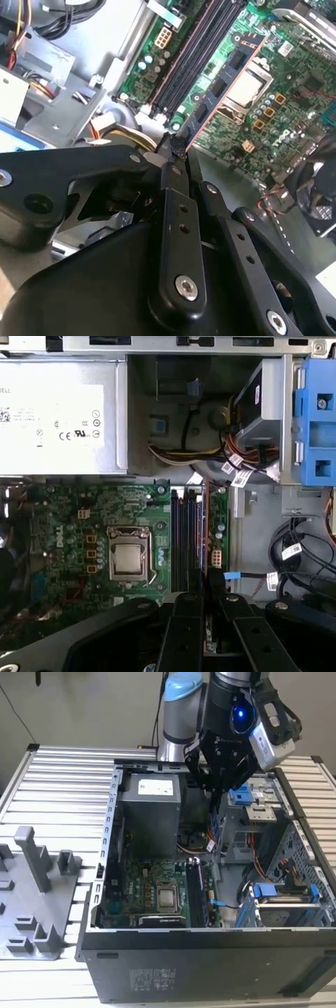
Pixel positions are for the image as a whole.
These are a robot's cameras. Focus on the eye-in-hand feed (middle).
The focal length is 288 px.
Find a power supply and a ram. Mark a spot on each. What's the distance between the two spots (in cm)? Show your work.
Power supply: pixel (37, 417), depth ≈ 19.6 cm
Ram: pixel (207, 527), depth ≈ 33.7 cm
Difference in the image plane ≈ 15.5 cm
Depth difference = 33.7 − 19.6 = 14.1 cm
Total distance = √(difference in the image plane² + depth difference²) = √(15.5² + 14.1²) = 21.0 cm
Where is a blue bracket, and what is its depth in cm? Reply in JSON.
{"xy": [331, 422], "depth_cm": 18.6}
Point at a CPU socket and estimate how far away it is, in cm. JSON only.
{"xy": [130, 558], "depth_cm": 34.4}
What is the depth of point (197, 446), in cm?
34.8
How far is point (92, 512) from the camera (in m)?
0.345
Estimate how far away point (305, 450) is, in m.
0.190
